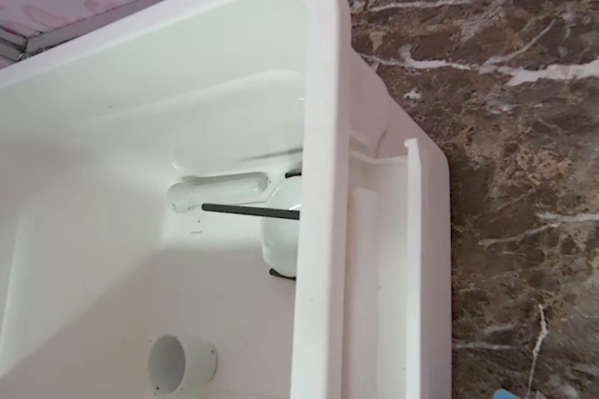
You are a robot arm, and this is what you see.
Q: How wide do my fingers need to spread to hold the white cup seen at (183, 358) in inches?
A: 1.9 in
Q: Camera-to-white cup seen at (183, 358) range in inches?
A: 14.4 in
